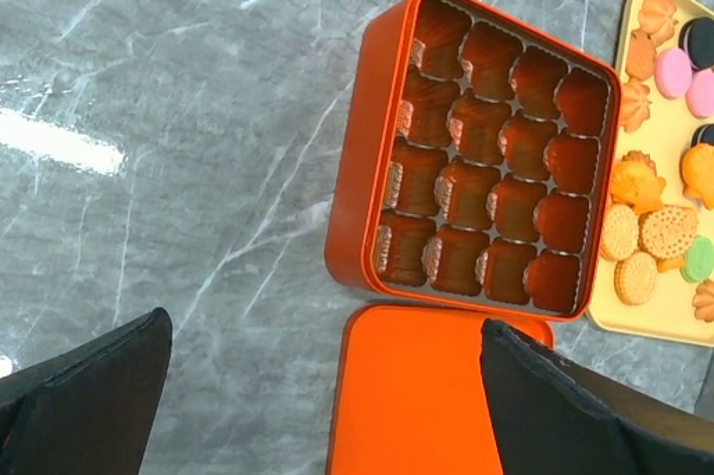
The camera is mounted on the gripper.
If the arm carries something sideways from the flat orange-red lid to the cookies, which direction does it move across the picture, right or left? Right
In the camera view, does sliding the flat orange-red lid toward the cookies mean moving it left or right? Right
